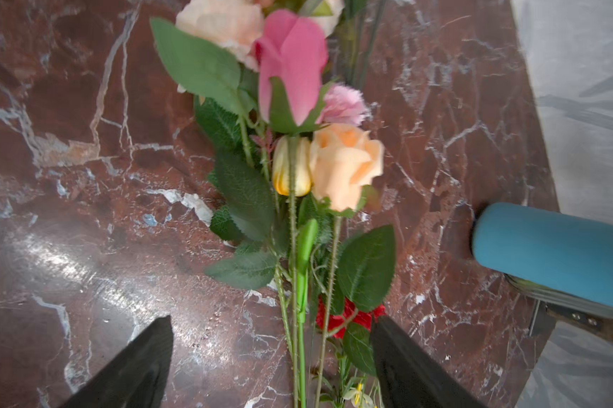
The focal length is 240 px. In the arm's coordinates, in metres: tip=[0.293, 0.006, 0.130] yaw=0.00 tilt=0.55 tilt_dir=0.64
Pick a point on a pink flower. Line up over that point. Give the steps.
Pink flower: at (290, 49)
Going straight down, the gripper lands at: (210, 237)
Offset right in the image ≈ 0.030 m
Offset up in the image ≈ 0.115 m
Image right, in the arm's axes = (cos(yaw), sin(yaw)) = (cos(0.00), sin(0.00)) = (1.000, 0.000)
Image up, in the arm's axes = (-sin(yaw), cos(yaw)) = (0.000, 1.000)
Move = offset right · image right + offset up · image up = 0.030 · (1.000, 0.000) + 0.115 · (0.000, 1.000) = (0.030, 0.115) m
New position = tip + move = (0.293, 0.006) + (0.030, 0.115) = (0.323, 0.121) m
Length of the move = √(0.030² + 0.115²) = 0.119 m
Lined up to begin with (within 0.02 m)? 0.119 ≥ 0.02, so no
